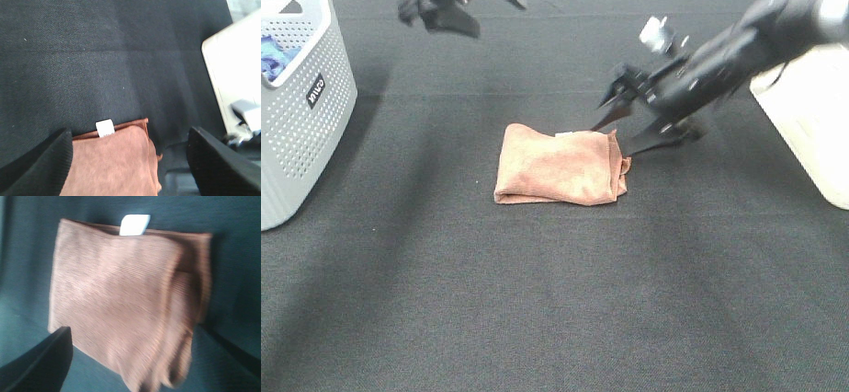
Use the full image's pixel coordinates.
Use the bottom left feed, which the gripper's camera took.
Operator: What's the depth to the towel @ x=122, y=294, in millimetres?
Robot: 178 mm
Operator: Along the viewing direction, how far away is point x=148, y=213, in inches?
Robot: 7.3 in
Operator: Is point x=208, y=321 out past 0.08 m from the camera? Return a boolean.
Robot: true
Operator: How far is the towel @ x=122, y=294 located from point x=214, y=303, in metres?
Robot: 0.062 m
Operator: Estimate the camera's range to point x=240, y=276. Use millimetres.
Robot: 148 mm
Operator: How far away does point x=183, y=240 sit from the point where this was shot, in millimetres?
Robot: 160 mm
